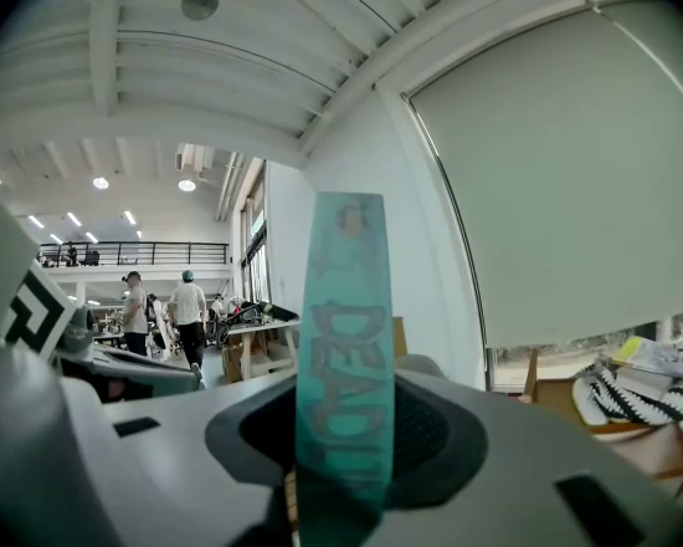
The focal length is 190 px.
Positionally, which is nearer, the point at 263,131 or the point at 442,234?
the point at 442,234

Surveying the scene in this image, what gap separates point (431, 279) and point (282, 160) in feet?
6.101

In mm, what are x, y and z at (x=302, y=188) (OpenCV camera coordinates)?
(-425, -923, 1925)

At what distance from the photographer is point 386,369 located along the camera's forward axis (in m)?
0.072

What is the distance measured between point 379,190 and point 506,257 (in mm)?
830

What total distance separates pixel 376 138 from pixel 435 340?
1333mm

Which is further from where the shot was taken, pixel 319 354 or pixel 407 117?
pixel 407 117

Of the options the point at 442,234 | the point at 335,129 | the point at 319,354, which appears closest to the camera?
the point at 319,354

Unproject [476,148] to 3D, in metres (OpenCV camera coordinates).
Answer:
(0.759, -0.718, 0.815)

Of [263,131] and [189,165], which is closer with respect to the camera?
[263,131]

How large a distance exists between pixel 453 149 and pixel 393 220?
1.949 feet

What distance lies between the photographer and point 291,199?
2.141 meters

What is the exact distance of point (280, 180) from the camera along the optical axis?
2456 mm

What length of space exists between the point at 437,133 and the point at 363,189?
0.631m

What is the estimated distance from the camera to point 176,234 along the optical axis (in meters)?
4.898

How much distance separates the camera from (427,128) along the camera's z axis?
3.369 feet

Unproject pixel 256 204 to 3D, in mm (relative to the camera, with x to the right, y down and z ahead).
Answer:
(-2303, -1872, 4707)

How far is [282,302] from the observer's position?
231.3 cm

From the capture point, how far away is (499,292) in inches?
30.56

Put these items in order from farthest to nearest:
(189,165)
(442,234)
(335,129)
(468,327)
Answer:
(189,165) > (335,129) > (442,234) > (468,327)

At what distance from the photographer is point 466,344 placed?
72.4 centimetres

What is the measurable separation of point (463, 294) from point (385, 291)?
2.798 ft

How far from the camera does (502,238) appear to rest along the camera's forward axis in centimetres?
76.4
